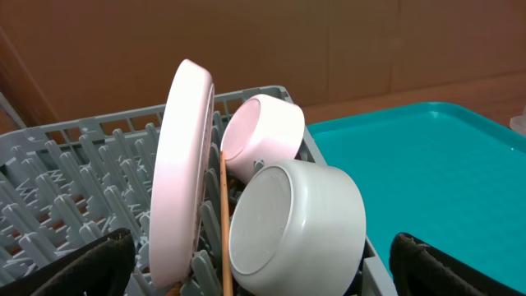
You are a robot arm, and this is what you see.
Operator: Is the plate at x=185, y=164 to the gripper's left or to its right?
Robot: left
Operator: In gripper-forward terms, how far away is the bowls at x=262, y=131 from the tips?
Robot: 18.6cm
Operator: In the approach direction, what's the distance between the fingertips and the plate?
Robot: 6.3cm
